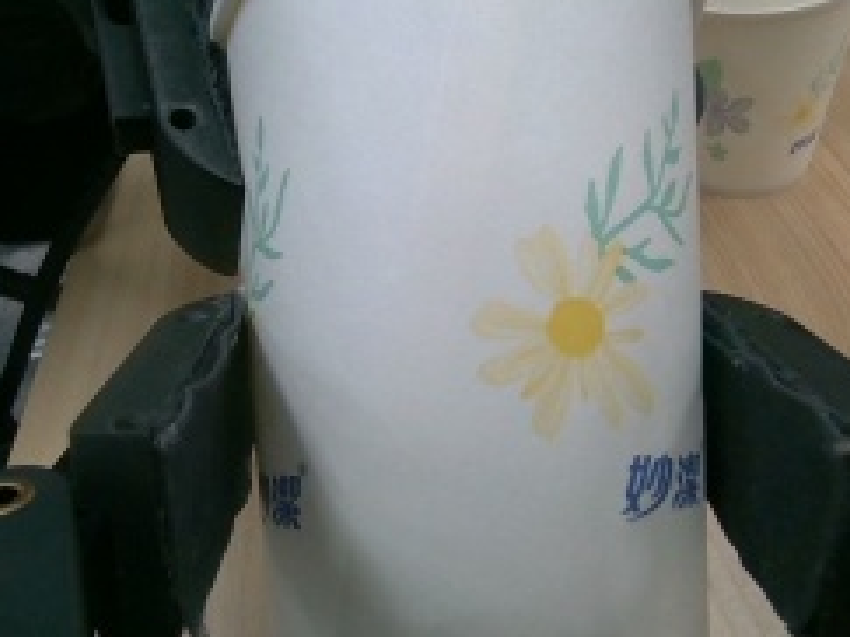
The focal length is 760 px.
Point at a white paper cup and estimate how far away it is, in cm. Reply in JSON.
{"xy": [452, 26], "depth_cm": 7.4}
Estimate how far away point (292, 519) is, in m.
0.081
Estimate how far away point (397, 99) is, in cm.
7.5
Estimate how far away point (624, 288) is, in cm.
7.6
